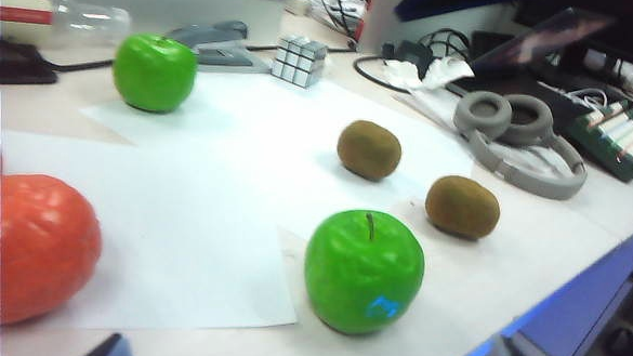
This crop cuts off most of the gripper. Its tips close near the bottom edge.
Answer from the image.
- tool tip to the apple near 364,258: 0.207 meters.
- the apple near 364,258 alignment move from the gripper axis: 0.013 meters to the right, then 0.126 meters down.
